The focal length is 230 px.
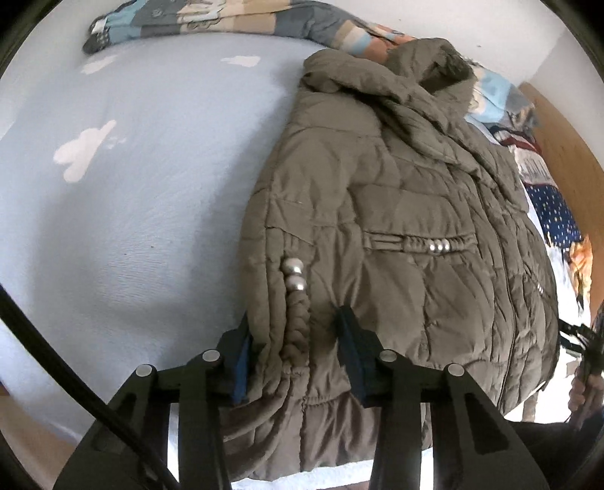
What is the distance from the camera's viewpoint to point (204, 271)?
145 mm

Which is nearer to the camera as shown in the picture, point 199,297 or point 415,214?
point 199,297

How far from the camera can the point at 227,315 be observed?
0.452 feet

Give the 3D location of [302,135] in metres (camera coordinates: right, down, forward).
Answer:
(0.002, -0.090, 0.164)

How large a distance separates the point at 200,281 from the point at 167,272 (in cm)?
2.5

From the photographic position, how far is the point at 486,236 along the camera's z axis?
0.181m

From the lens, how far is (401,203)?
0.160 metres

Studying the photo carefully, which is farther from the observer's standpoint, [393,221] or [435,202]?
[435,202]

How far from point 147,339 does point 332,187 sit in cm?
15.9

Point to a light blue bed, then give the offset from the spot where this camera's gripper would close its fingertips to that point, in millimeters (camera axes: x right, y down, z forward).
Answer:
(132,188), offset (-144, -89, 25)

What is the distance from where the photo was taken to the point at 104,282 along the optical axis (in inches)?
4.74

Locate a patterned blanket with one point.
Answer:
(226,19)

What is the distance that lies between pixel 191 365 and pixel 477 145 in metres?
0.363

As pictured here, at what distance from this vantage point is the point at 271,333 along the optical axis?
0.099 m

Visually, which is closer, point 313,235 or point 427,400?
point 427,400

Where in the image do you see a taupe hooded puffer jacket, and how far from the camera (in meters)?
(396,225), 0.149 meters

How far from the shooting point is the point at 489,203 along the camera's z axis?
21.5 centimetres

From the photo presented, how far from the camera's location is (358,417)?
0.097 m

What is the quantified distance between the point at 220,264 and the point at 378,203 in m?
0.116

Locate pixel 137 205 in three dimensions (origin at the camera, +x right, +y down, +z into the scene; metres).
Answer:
(-0.131, -0.038, 0.151)
